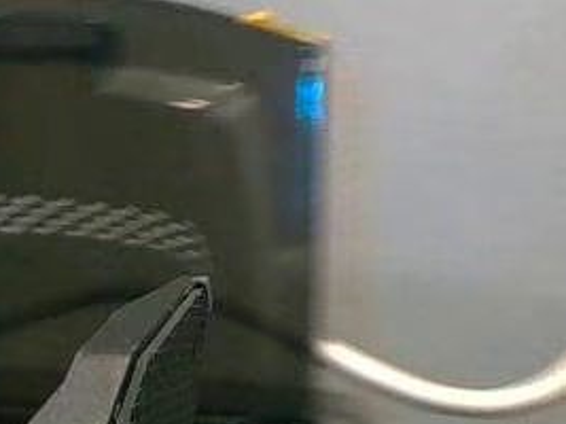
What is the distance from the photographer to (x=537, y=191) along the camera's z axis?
65.7 cm

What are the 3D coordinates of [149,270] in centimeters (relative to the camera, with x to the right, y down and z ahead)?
(-8.4, 3.7, 55.8)

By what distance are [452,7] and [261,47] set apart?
0.662 ft

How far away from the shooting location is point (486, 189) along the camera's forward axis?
665 millimetres

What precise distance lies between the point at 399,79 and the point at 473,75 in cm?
5.8

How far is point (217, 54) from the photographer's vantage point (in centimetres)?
53.9

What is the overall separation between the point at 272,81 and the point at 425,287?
0.233 metres

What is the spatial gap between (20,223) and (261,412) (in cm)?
19.6

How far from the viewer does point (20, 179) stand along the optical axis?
565mm

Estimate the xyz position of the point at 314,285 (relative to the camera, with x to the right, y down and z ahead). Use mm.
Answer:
(21, 46, 539)

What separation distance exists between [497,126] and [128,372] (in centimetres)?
60.6

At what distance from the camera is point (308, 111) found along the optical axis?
0.537 m

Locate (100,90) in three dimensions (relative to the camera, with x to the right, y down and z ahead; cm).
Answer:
(-11.3, -7.7, 55.1)

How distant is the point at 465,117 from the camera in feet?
2.178

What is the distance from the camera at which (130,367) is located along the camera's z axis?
88 mm

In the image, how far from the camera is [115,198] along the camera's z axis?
55.7 cm

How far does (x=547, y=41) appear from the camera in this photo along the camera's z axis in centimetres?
64.8
